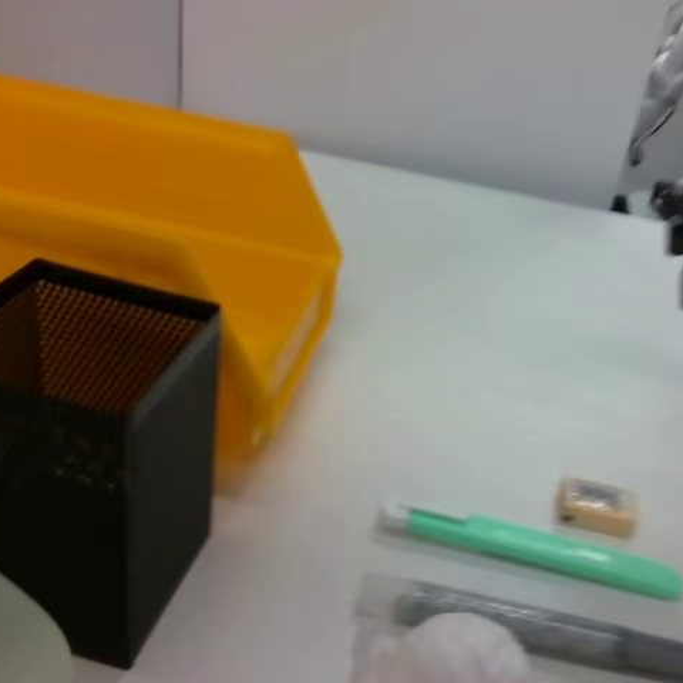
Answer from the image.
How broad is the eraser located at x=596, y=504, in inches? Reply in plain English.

Side to side, the width of the eraser located at x=596, y=504 is about 0.9 inches.

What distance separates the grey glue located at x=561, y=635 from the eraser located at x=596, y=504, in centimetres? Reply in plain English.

The real-world distance between the grey glue located at x=561, y=635 and the eraser located at x=596, y=504 is approximately 8.1 centimetres.

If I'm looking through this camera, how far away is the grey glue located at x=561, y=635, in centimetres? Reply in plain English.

The grey glue located at x=561, y=635 sits 32.2 centimetres from the camera.

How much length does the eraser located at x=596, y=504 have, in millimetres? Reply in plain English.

Taking its longest dimension, the eraser located at x=596, y=504 measures about 35 millimetres.

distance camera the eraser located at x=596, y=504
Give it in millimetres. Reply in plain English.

Looking through the camera, the eraser located at x=596, y=504 is about 387 millimetres away.

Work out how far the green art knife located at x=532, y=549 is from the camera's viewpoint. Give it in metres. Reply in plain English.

The distance between the lens and the green art knife located at x=532, y=549 is 0.363 metres.

